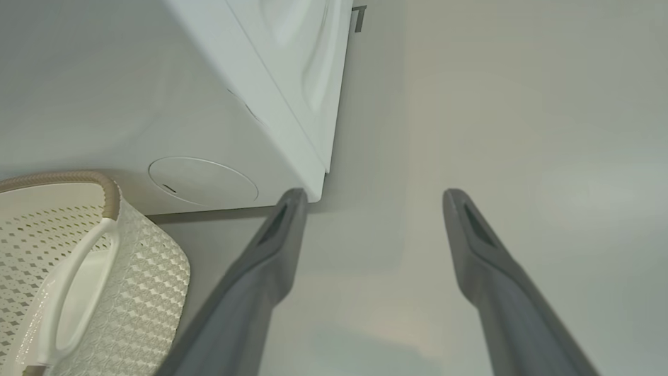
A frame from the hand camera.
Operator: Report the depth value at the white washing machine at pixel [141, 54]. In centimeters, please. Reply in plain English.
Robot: From the lens, the white washing machine at pixel [141, 54] is about 26 centimeters away.
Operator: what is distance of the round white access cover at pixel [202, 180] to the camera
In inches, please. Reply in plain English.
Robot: Looking through the camera, the round white access cover at pixel [202, 180] is about 16 inches away.
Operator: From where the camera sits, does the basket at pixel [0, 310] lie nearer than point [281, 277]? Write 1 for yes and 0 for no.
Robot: 0
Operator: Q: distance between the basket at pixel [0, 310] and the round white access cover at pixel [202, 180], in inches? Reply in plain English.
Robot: Measured point to point, the basket at pixel [0, 310] and the round white access cover at pixel [202, 180] are 14 inches apart.
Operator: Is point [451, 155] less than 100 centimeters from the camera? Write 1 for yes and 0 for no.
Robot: 1
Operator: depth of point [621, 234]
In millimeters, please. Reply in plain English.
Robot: In camera coordinates, point [621, 234] has a depth of 323 millimeters.
